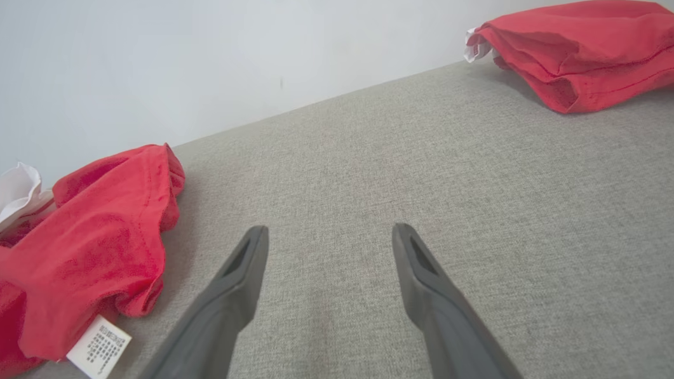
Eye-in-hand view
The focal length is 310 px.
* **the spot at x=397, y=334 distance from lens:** 13 centimeters
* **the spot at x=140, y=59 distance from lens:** 54 centimeters
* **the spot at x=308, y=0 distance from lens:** 50 centimeters
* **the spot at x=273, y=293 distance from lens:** 17 centimeters
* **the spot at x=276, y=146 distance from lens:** 31 centimeters
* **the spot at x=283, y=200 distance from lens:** 23 centimeters
